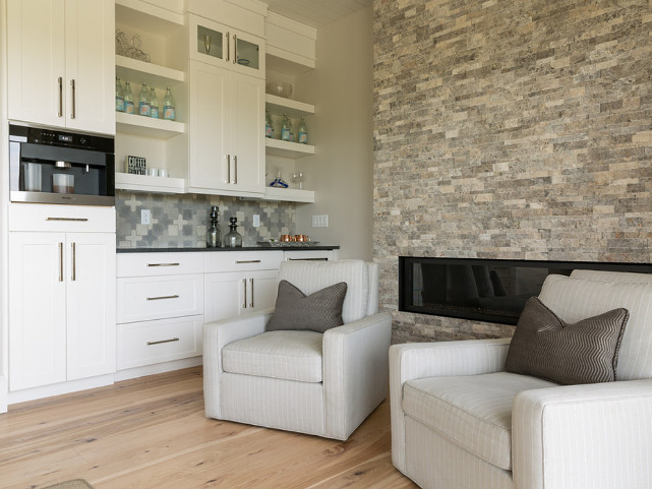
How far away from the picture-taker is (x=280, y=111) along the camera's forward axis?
15.4 ft

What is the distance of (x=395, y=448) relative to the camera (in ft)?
6.51

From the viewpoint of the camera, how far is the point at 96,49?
10.1ft

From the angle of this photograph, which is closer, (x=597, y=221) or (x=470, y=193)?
(x=597, y=221)

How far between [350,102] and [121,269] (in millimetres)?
2429

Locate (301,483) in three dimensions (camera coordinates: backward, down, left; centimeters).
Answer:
(-191, 92, 9)

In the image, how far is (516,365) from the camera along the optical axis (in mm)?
1899

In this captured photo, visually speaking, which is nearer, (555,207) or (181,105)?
(555,207)

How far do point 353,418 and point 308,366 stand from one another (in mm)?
327

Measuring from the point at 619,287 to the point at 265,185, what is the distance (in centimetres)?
334

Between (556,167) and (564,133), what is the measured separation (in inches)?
7.6

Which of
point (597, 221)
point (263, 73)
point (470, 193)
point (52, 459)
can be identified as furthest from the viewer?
point (263, 73)

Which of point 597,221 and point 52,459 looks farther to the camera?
point 597,221

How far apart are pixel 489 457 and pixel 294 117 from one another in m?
4.00

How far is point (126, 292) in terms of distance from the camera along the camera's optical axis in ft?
10.7

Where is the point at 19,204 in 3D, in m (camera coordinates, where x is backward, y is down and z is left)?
(-2.79, -0.22, 1.72)

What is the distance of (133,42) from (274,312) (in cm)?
241

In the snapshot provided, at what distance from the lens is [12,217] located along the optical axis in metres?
2.76

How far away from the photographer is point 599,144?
8.88 ft

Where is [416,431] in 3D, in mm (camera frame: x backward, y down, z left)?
(-1858, 702, -340)

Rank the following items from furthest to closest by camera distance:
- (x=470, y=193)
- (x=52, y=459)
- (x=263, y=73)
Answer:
(x=263, y=73), (x=470, y=193), (x=52, y=459)

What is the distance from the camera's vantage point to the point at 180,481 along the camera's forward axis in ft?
6.31

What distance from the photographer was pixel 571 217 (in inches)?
111
